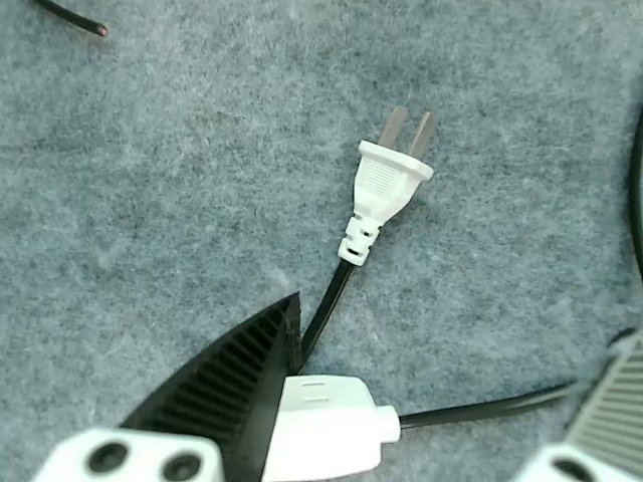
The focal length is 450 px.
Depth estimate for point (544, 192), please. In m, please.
about 0.151 meters
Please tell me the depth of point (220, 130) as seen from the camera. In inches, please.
about 6.3 inches
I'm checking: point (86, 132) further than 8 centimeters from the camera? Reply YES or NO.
YES
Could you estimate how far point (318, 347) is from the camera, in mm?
about 155 millimeters
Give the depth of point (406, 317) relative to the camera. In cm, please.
about 15.4 centimeters
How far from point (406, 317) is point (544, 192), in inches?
about 2.4 inches
